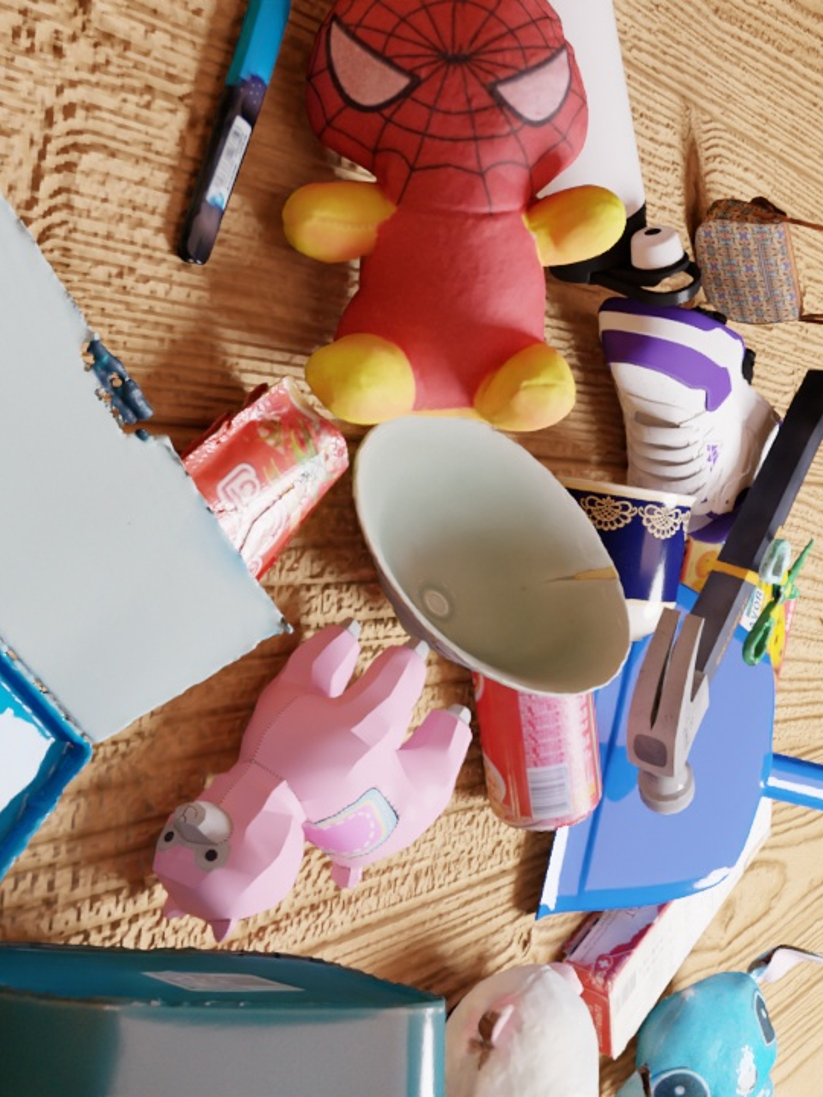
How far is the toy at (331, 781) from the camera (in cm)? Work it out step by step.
Opposite edges: (428, 652), (213, 936)
Real size: about 16.0 cm
Size in pixels = sqrt((428 - 213)^2 + (936 - 652)^2) = 356 px
Focal length: about 1400 px
Distance from the camera = focal length * real size / size in pixels = 1400 * 16.0 / 356 = 62.9 cm
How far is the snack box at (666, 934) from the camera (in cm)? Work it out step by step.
Opposite edges: (771, 801), (600, 1045)
Real size: about 21.9 cm
Size in pixels = sqrt((771 - 600)^2 + (1045 - 801)^2) = 298 px
Distance from the camera = focal length * real size / size in pixels = 1400 * 21.9 / 298 = 102.9 cm
